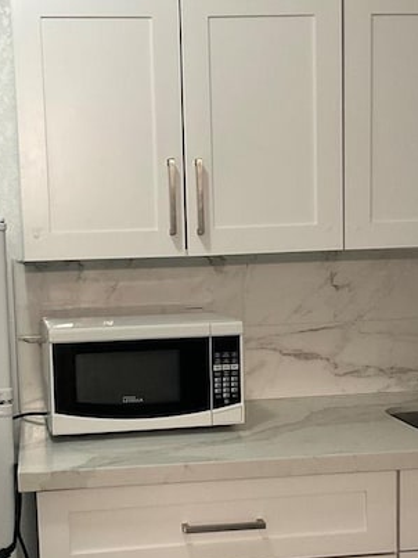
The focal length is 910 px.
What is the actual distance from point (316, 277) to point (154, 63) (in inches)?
31.8

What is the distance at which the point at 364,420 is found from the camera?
2392mm

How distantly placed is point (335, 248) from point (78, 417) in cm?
79

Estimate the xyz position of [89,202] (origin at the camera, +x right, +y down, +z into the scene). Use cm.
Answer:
(-30, -19, 227)

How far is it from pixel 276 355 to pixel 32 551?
0.91 m

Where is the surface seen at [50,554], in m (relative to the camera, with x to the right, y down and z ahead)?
(-0.35, 0.61, 1.97)

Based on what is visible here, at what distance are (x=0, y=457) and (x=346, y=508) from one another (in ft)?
2.62

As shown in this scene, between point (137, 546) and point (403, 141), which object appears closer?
point (137, 546)

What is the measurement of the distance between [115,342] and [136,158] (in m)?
0.47

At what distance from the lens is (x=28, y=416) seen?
2470 mm

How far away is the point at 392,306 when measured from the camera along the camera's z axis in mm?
2745

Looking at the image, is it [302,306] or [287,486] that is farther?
[302,306]

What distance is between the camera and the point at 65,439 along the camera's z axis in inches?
86.6

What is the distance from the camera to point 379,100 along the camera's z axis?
2399 mm

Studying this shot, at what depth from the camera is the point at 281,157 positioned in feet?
7.73

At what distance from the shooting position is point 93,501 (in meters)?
1.98

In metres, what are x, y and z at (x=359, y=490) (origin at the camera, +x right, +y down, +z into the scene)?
(0.35, 0.49, 2.10)

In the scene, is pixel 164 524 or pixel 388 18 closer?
pixel 164 524

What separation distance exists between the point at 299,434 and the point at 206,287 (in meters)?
0.57

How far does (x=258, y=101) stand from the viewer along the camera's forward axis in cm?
234

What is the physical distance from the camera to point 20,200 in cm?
246
